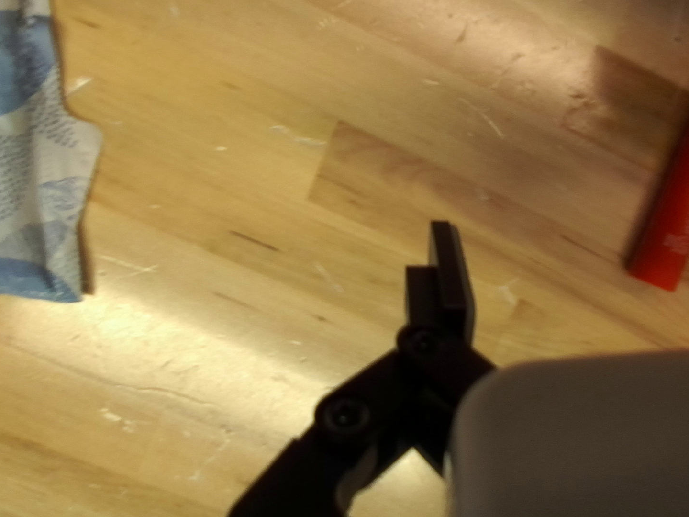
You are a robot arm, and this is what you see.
- The table at column 253, row 382 closer than 10 cm to the lens? Return a boolean.
- false
- I need to know which is nearer the camera, the point at column 287, row 473 or the point at column 224, row 33.
- That's the point at column 287, row 473.
- How far from the camera would you say the point at column 241, row 159 is (centimetres)?
- It's about 20.1 cm away.
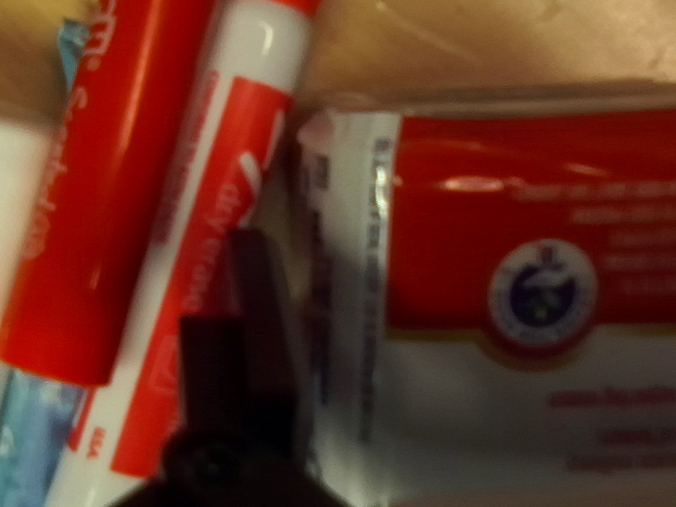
- The red-and-white packet at column 571, row 264 closer than 25 cm to the lens? Return a boolean.
- true
- I need to know which is nearer the camera, the point at column 545, row 125 or the point at column 480, row 95.
- That's the point at column 545, row 125.
- How far from the camera would you say the point at column 384, row 409 is (centimetres)?
- It's about 14.1 cm away.
